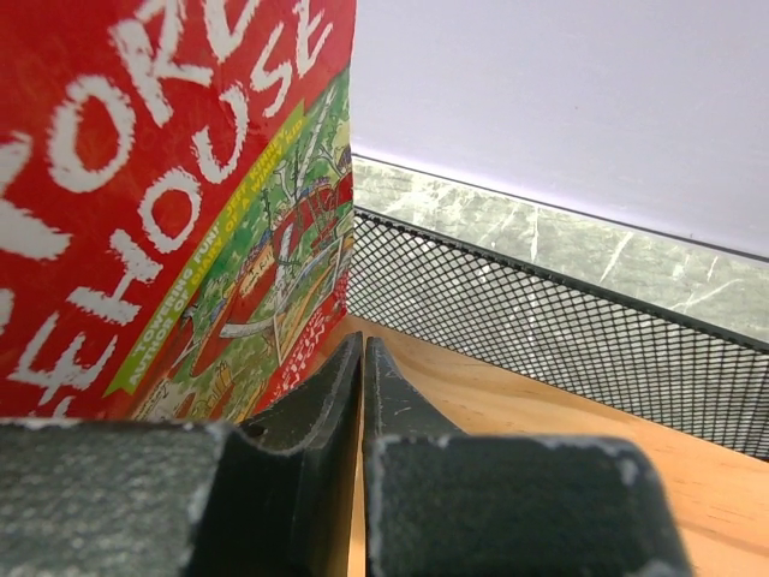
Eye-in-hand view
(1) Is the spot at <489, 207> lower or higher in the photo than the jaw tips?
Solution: Higher
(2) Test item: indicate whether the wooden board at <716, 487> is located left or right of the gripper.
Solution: Right
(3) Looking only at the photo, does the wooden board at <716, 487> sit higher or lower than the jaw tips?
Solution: Lower
